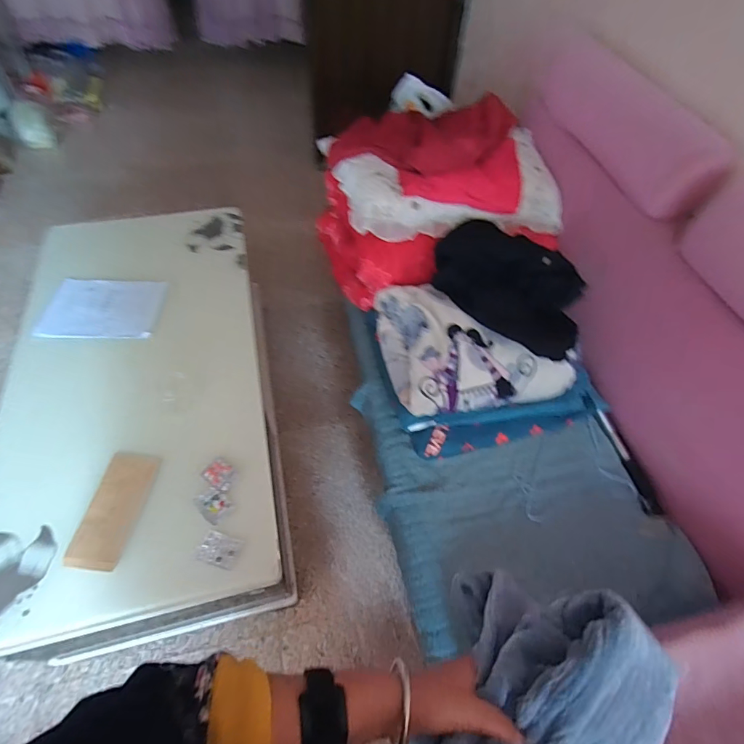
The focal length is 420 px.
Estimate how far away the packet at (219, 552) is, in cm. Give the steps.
Edges: (201, 543), (237, 558)
True size ≈ 7.7 cm
Size in pixels = √((237 - 201)² + (558 - 543)²) = 39 px
Depth = focal length × true size / size in pixels = 420 × 7.7 / 39 = 82.9 cm
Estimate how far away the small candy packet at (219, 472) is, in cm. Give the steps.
Edges: (219, 458), (219, 490)
True size ≈ 6.9 cm
Size in pixels = 490 - 458 = 32 px
Depth = focal length × true size / size in pixels = 420 × 6.9 / 32 = 90.6 cm
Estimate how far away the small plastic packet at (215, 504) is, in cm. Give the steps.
Edges: (227, 489), (203, 517)
True size ≈ 7.5 cm
Size in pixels = √((227 - 203)² + (517 - 489)²) = 37 px
Depth = focal length × true size / size in pixels = 420 × 7.5 / 37 = 85.1 cm
